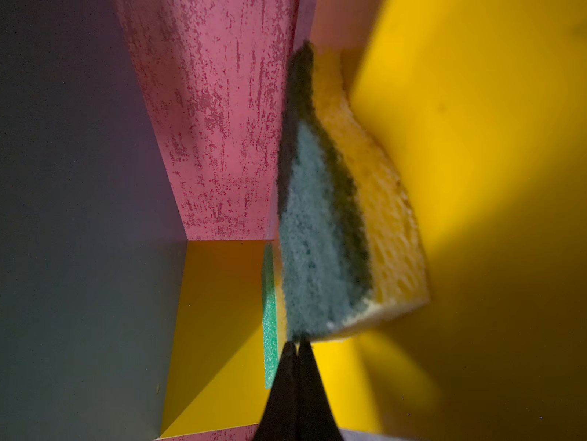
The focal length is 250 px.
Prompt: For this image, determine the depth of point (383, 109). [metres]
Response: 0.075

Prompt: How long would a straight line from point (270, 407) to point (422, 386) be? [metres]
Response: 0.039

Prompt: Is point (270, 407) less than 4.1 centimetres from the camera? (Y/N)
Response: N.

